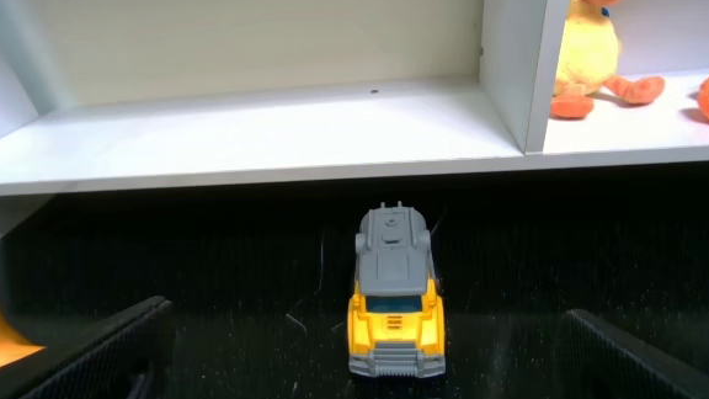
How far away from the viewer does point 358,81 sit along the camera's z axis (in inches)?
18.41

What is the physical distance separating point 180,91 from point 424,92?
297mm

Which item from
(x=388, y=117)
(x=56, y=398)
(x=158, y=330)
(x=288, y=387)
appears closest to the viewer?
(x=56, y=398)

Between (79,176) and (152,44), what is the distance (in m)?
0.205

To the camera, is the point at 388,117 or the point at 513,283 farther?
the point at 388,117

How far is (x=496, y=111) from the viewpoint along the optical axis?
13.98 inches

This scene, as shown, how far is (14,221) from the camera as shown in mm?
445

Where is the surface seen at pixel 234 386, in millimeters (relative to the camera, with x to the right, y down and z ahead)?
(-77, 120, 252)

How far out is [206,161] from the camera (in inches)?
12.88

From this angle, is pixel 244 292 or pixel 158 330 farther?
pixel 244 292

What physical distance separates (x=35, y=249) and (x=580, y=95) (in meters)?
0.545

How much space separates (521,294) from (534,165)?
0.095 metres

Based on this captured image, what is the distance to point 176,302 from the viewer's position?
0.320 m

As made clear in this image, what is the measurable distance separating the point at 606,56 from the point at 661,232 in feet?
0.504

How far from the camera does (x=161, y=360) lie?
93mm

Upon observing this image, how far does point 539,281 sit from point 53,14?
0.571 meters

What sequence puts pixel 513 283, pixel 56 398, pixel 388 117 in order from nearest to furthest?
pixel 56 398
pixel 513 283
pixel 388 117

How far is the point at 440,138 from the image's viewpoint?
12.73 inches

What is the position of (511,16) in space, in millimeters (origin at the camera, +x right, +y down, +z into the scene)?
(119, -138, 305)

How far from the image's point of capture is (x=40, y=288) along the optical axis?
352 millimetres

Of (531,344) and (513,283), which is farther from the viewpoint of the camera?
(513,283)

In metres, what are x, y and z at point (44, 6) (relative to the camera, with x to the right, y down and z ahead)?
(-0.348, -0.217, 0.439)

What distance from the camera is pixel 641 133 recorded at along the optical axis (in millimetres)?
294
